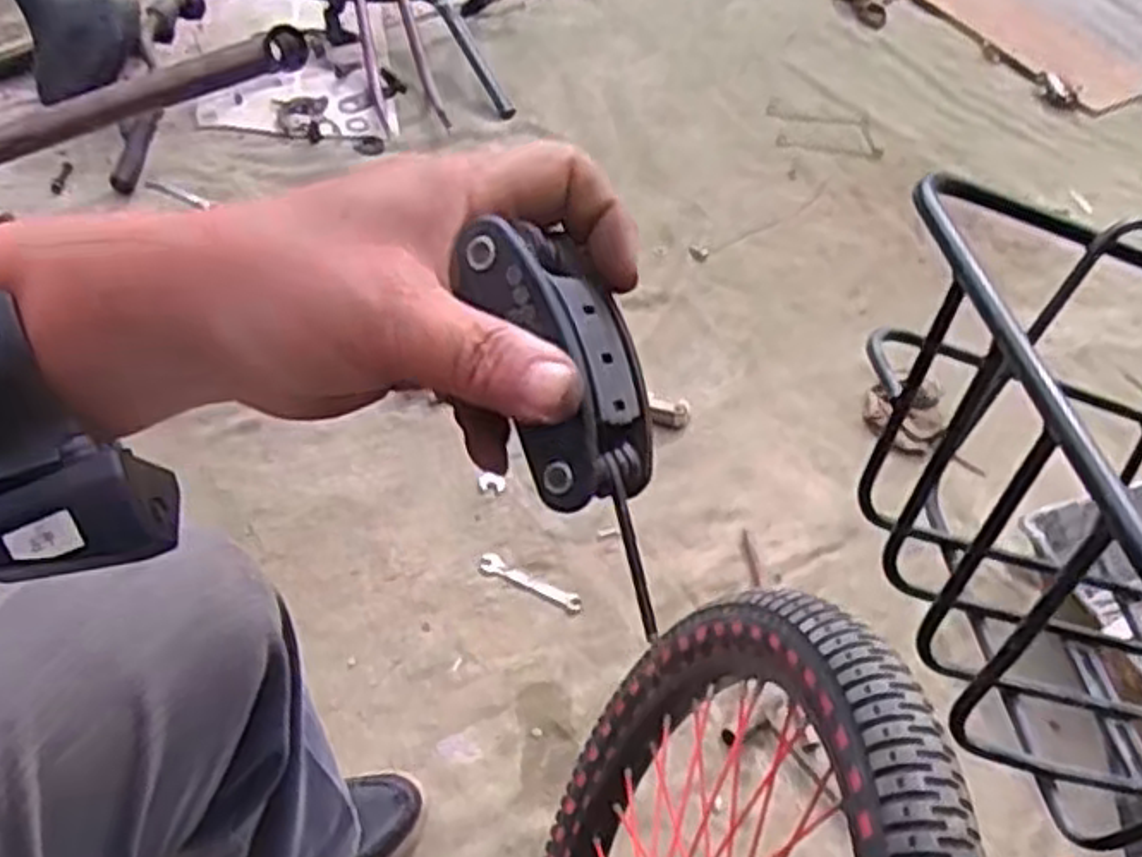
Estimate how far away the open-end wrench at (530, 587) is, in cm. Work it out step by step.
Edge pixels: (478, 559), (582, 609)
Actual size parallel to the image plane ≈ 12.7 cm
Size in the image = √((582 - 478)² + (609 - 559)²) = 115 px
Focal length ≈ 1040 px
Distance = focal length · actual size / size in the image = 1040 · 12.7 / 115 = 114.9 cm
